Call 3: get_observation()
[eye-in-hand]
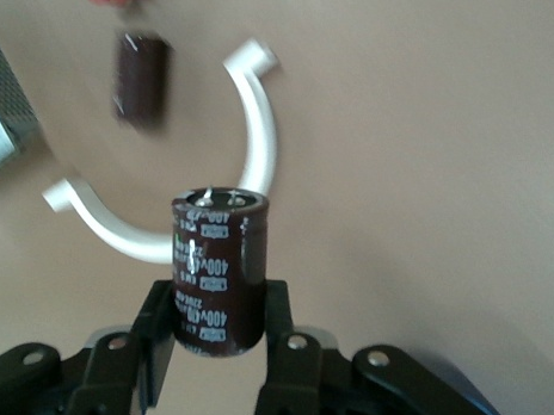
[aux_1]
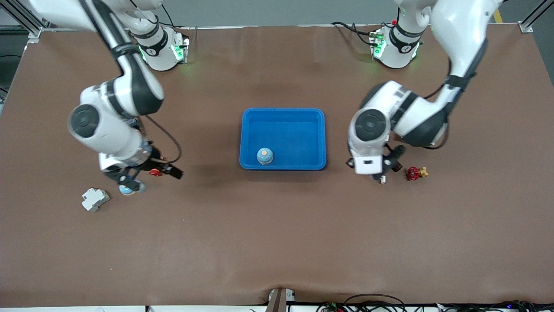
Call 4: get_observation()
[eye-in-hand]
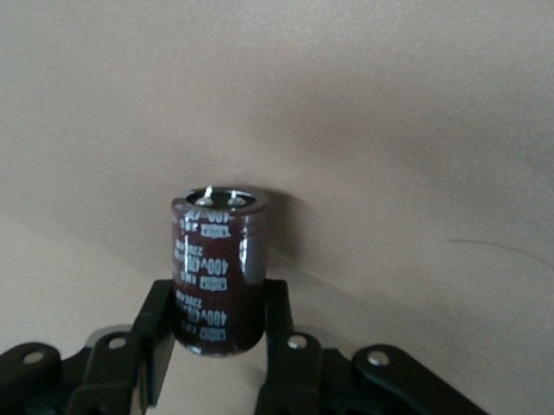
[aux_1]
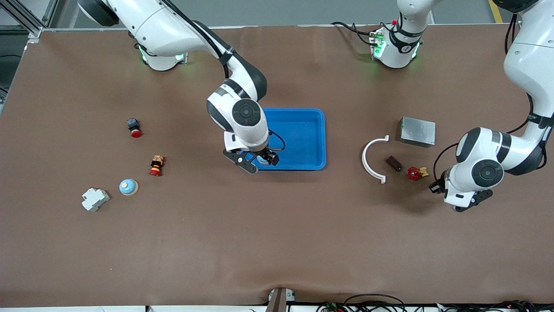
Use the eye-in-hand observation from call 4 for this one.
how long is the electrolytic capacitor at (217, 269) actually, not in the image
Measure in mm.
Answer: ~53 mm.
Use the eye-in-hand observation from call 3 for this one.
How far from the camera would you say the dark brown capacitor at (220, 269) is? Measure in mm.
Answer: ~138 mm.
